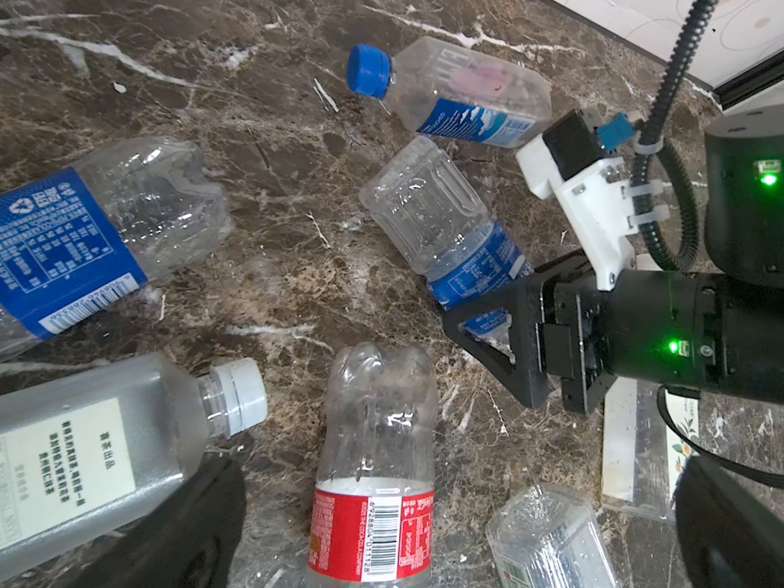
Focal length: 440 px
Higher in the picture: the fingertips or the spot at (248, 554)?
the fingertips
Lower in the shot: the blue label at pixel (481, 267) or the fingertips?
the fingertips
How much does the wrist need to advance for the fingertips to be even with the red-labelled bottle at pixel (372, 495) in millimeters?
approximately 71 mm
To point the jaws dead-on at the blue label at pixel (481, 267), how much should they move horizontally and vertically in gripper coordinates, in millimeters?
right by 19 mm and down by 58 mm
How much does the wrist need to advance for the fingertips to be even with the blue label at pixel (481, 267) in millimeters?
approximately 186 mm
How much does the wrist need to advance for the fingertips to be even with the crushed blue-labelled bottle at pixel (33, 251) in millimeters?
approximately 85 mm
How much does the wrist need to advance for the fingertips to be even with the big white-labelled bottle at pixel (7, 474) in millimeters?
approximately 37 mm
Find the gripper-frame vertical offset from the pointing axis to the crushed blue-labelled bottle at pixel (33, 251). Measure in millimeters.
up by 10 mm
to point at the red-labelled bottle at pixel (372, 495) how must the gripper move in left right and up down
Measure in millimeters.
left by 38 mm and down by 105 mm
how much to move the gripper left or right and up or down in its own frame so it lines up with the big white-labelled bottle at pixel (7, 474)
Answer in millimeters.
left by 148 mm and down by 43 mm
